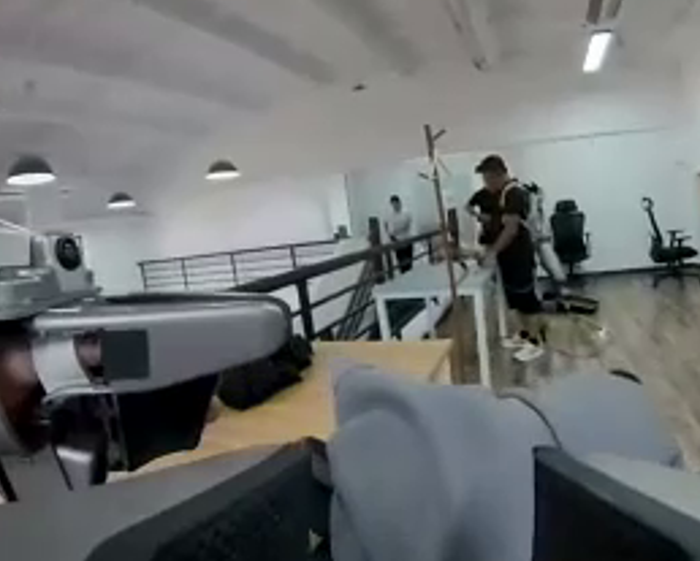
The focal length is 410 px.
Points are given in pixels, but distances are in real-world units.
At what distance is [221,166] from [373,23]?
12.218 ft

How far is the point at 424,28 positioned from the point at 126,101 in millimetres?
4598

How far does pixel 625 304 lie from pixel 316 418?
4.249 metres

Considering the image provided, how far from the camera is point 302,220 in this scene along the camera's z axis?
23.787 ft

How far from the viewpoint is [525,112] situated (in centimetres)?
554.3

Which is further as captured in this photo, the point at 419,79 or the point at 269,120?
the point at 269,120

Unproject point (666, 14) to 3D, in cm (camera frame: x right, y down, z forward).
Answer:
(345.7, -297.8, 318.4)

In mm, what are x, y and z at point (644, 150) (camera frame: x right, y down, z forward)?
(4218, -1856, 4791)

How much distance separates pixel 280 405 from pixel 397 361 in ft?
1.426

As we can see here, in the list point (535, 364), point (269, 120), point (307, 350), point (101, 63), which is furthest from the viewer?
point (269, 120)

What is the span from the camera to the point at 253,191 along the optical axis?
24.814ft

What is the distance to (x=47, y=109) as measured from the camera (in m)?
5.216

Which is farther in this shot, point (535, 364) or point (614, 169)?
point (614, 169)

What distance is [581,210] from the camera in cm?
545.7

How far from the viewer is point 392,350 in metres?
1.566

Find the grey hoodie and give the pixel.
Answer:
(438,540)

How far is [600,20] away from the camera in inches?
111.99

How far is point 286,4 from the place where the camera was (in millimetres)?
4154
